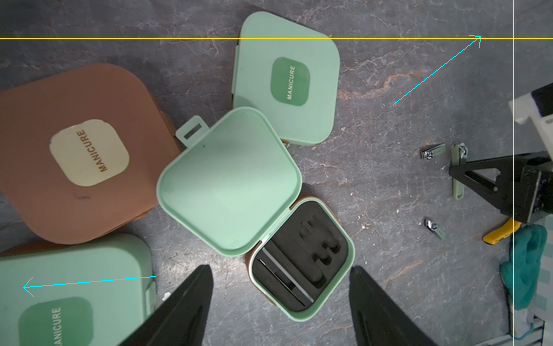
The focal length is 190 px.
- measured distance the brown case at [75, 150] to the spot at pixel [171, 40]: 4.5 inches.
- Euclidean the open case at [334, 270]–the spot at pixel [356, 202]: 3.3 inches.
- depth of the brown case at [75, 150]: 5.4 inches.
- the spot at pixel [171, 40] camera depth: 6.9 inches.
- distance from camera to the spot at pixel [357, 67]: 9.7 inches.
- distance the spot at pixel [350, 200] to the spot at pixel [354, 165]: 1.7 inches.
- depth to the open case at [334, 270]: 9.2 inches.
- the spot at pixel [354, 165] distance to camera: 9.9 inches.
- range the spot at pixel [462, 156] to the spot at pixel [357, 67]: 8.9 inches.
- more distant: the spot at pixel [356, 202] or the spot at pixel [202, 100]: The spot at pixel [356, 202].
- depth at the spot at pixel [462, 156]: 12.0 inches.
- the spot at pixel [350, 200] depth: 9.9 inches.
